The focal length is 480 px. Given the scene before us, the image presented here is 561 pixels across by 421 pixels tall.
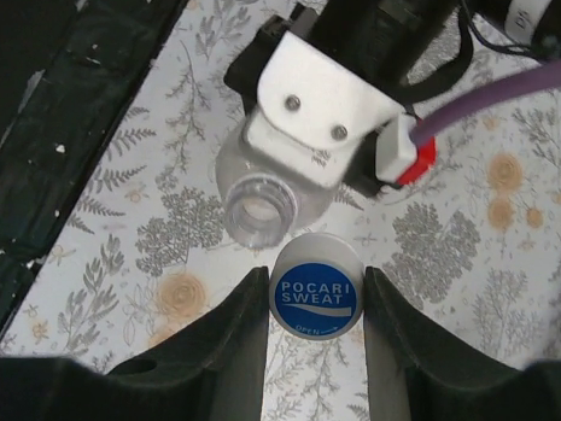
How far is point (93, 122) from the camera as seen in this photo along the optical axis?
0.407 metres

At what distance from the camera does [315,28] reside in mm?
245

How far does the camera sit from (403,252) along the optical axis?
0.433 meters

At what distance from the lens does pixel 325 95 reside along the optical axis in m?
0.172

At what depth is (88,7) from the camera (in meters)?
0.409

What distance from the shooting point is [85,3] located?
40.9 centimetres

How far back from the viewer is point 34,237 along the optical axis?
1.296 feet

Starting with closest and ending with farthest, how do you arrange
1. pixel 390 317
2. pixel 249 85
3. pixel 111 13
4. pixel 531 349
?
pixel 390 317, pixel 249 85, pixel 111 13, pixel 531 349

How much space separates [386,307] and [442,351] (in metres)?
0.026

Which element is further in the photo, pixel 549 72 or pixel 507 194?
pixel 507 194

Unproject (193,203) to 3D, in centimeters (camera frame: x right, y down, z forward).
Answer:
(-7.3, -0.6, 41.0)

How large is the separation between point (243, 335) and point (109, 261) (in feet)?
1.087

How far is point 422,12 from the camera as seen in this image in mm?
208

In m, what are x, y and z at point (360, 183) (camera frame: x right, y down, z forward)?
(0.031, -0.010, 0.180)

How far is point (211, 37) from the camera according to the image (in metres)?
0.420

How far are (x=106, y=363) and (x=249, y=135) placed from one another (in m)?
0.298

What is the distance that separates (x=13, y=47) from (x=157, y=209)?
17.1 cm

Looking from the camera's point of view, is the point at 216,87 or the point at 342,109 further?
the point at 216,87

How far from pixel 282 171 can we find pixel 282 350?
268mm

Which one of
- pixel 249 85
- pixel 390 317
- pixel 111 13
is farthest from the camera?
pixel 111 13

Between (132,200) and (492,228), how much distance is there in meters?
0.334

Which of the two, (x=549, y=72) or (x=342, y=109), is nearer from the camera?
(x=549, y=72)

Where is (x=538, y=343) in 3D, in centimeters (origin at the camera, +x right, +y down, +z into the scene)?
(25.7, 13.2, 44.7)
